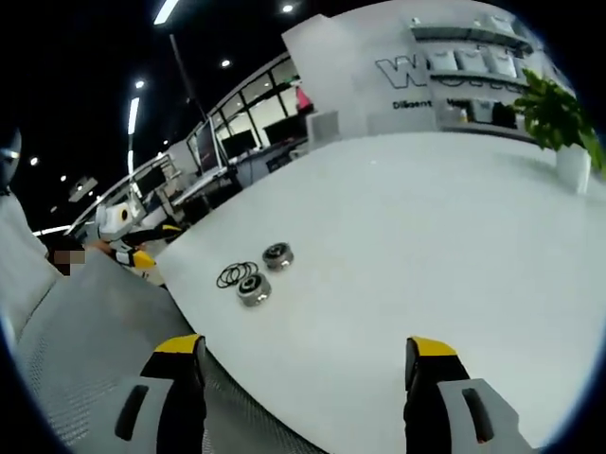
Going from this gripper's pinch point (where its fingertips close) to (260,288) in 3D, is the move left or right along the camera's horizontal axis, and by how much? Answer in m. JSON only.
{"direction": "left", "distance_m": 0.056}

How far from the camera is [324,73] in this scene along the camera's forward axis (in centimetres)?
178.1

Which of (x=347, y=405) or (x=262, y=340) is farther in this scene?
(x=262, y=340)

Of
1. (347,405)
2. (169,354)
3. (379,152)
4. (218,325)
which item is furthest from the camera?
(379,152)

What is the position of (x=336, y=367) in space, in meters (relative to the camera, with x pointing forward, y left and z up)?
(0.136, -0.025, -0.102)

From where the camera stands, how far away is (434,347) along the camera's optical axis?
75 millimetres

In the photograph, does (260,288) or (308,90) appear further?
(308,90)

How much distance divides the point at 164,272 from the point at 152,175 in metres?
3.435

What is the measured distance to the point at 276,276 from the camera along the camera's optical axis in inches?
10.13

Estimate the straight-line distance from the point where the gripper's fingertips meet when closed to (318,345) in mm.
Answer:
45

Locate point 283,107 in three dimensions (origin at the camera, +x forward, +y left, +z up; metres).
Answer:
(2.993, 0.397, 2.393)

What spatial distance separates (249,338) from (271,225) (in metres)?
0.246

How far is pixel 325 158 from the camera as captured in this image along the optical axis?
2.612 feet

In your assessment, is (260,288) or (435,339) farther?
(260,288)

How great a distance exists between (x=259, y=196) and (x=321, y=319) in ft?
1.676

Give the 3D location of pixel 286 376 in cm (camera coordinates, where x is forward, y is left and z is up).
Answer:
(14.0, 1.6, -11.5)

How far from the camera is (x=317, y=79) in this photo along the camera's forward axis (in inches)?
73.87

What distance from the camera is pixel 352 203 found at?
0.360m

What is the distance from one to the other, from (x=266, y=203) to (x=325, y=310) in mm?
395

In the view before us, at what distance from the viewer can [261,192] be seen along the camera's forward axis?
2.106 ft

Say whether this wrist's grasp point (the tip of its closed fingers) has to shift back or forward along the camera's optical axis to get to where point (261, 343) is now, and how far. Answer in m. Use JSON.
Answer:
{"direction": "forward", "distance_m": 0.051}

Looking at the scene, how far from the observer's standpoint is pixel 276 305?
21.4 centimetres

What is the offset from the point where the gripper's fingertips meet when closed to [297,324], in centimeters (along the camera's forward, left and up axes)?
(5.9, 1.2, -2.1)

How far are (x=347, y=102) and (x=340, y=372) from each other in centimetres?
258.6

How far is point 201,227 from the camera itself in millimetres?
579

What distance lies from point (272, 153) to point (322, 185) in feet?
6.131

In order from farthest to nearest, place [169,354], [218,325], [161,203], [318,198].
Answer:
[161,203]
[318,198]
[218,325]
[169,354]
